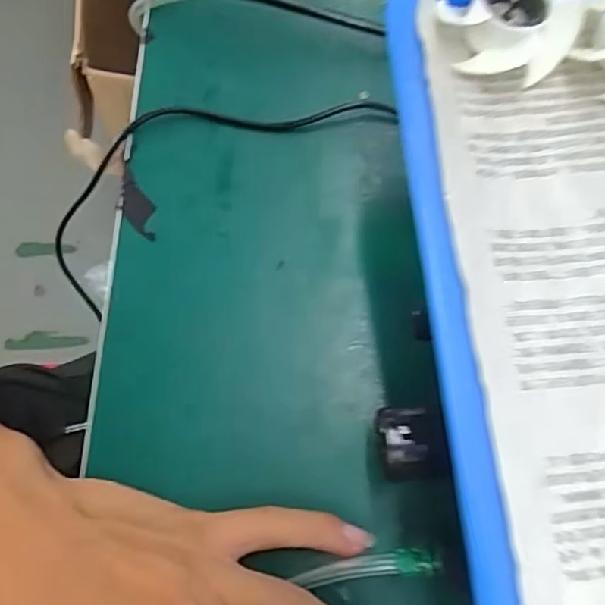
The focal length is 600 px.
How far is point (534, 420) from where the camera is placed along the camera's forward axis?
16.3 centimetres

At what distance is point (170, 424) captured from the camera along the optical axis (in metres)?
0.251

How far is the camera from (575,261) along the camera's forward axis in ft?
0.596

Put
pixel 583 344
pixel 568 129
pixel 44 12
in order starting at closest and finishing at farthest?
pixel 583 344 → pixel 568 129 → pixel 44 12

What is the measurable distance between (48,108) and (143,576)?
5.521ft

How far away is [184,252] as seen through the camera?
0.279 metres

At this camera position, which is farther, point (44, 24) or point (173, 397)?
point (44, 24)

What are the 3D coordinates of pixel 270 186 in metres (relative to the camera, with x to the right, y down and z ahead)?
(-0.016, -0.056, 0.288)

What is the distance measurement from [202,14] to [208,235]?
11.7cm

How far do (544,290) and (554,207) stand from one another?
29 millimetres

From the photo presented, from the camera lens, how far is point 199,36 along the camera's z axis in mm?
307

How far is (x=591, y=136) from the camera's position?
0.194 metres

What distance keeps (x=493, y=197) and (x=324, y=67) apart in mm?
158

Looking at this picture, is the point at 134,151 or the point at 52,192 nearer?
the point at 134,151

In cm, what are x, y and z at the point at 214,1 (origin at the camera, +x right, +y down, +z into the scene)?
(-4.4, -15.0, 29.3)

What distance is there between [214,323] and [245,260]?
0.033 metres

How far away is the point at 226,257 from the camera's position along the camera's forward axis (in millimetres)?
278

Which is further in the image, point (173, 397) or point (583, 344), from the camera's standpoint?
point (173, 397)

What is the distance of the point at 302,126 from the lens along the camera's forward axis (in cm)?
29.6

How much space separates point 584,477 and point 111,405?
0.178 metres

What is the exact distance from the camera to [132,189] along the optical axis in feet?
0.946

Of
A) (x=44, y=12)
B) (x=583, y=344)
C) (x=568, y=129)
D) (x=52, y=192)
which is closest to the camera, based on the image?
(x=583, y=344)

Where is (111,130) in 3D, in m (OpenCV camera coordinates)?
(-0.255, -0.230, 0.792)
